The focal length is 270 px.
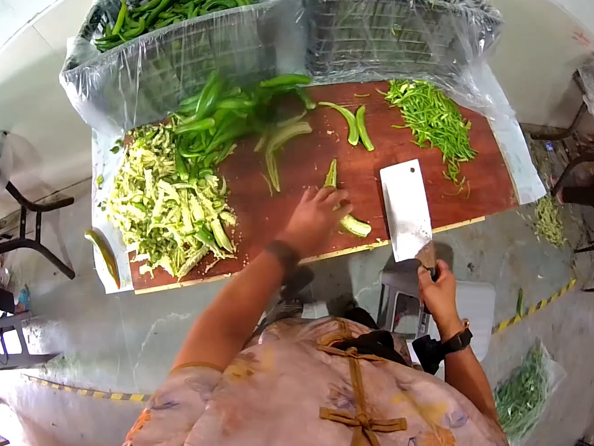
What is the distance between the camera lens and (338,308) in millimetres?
1181

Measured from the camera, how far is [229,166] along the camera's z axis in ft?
1.855

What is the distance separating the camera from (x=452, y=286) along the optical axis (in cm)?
41.5

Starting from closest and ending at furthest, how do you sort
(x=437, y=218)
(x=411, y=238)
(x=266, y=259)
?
(x=266, y=259), (x=411, y=238), (x=437, y=218)

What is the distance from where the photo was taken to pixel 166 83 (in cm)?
47.6

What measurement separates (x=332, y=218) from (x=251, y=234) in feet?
0.551

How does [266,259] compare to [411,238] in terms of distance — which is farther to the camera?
[411,238]

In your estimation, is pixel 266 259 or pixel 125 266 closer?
pixel 266 259

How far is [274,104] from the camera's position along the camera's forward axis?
1.880 feet

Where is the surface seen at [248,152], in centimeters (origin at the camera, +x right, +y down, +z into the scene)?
(-10.4, -15.1, 56.9)

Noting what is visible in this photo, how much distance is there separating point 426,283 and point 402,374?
0.217 meters

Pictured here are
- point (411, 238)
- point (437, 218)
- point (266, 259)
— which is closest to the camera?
point (266, 259)

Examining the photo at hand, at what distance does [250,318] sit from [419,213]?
342 millimetres

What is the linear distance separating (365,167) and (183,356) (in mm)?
499

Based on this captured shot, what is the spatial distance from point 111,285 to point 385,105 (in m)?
0.769

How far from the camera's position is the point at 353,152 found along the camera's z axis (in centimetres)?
57.8

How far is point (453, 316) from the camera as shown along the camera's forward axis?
38.6 centimetres

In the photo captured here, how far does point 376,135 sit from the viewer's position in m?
0.583

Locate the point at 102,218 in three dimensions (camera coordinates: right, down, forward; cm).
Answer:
(-45.8, -1.6, 52.8)

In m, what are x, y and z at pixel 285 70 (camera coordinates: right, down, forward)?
(-0.026, -0.368, 0.584)

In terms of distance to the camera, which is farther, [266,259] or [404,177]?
[404,177]

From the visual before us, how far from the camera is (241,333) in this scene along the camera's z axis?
1.100ft

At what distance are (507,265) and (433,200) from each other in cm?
116.6
